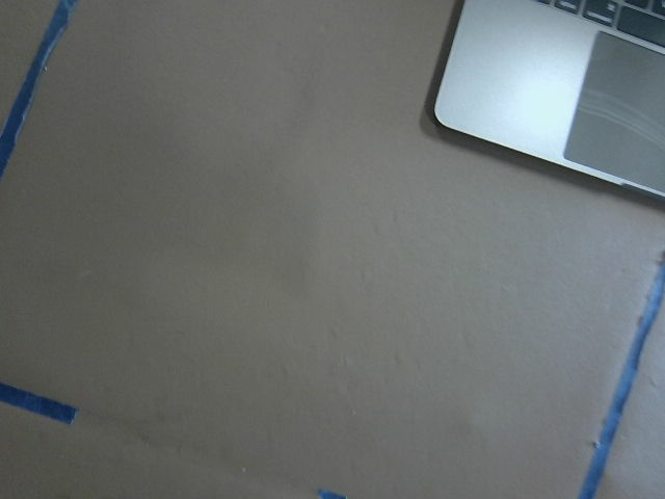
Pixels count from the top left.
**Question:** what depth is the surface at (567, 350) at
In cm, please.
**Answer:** 30.1

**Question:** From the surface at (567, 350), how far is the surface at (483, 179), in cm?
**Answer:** 11.9

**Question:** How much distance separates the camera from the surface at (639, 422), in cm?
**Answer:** 30.5

